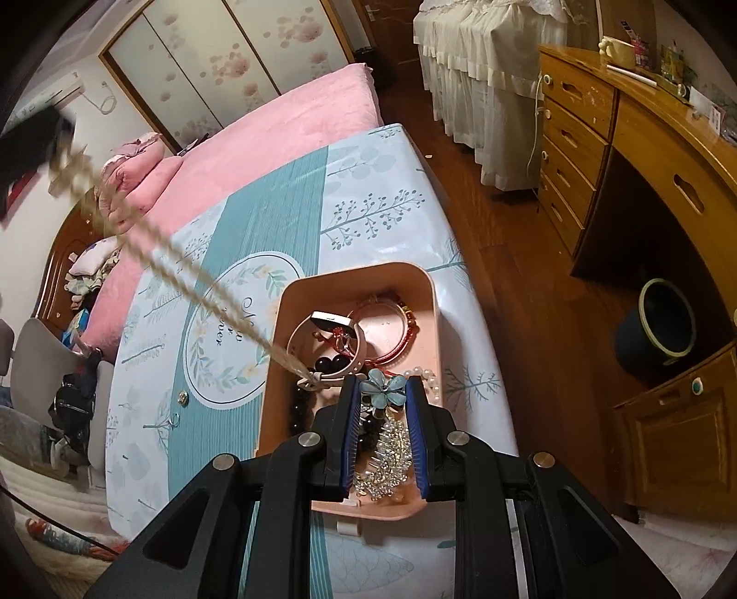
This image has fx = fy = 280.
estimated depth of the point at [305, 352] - 24 centimeters
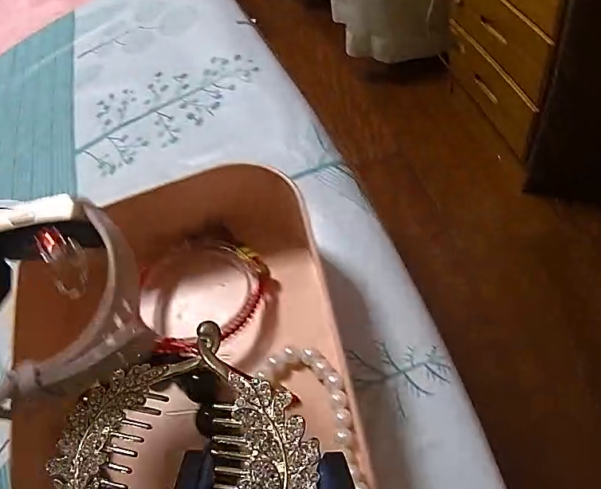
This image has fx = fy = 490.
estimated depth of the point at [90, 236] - 13 centimeters
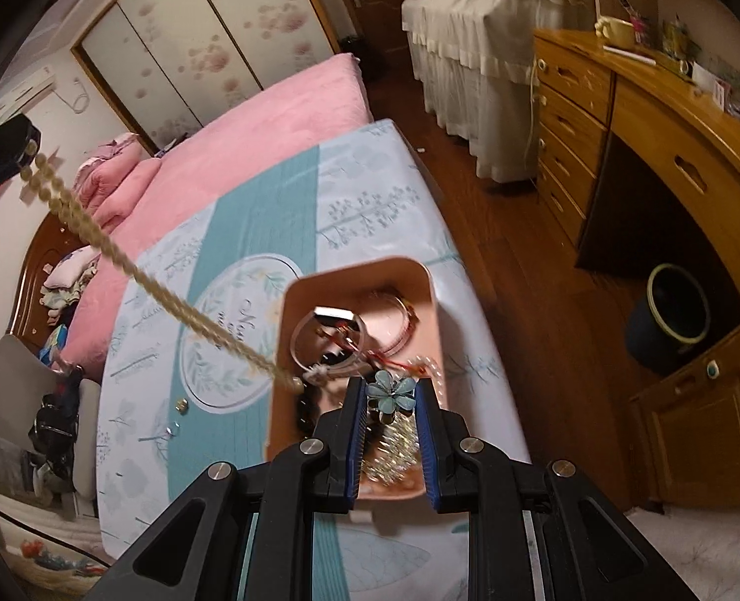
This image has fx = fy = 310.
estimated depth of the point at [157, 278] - 48 centimeters
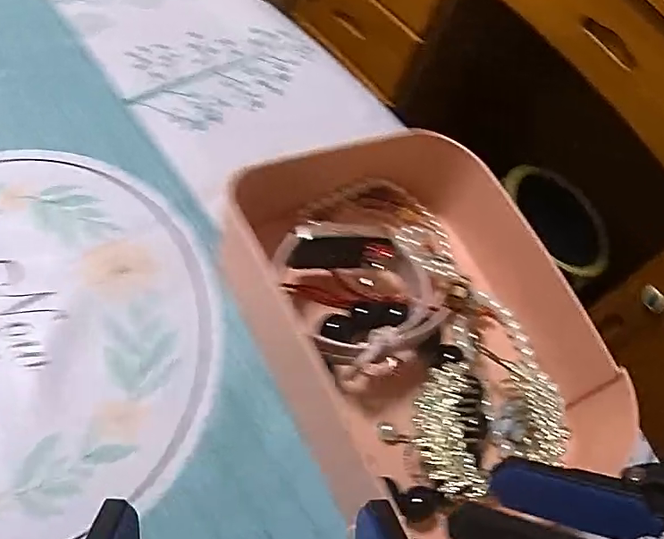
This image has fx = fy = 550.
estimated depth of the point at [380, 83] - 101 centimeters
